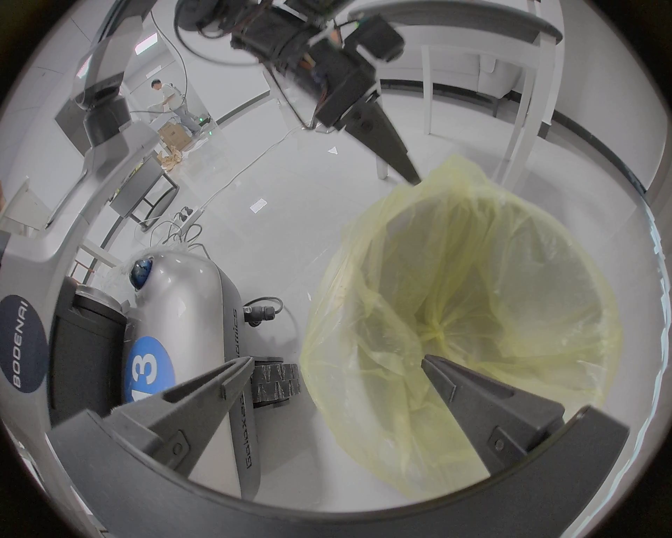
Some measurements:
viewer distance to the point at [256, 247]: 20.1in
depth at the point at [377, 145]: 4.3in
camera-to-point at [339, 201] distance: 19.9in
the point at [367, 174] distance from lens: 21.1in
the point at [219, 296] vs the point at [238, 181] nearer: The point at [219, 296]
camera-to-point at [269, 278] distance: 17.4in
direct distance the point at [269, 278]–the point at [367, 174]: 17.0in
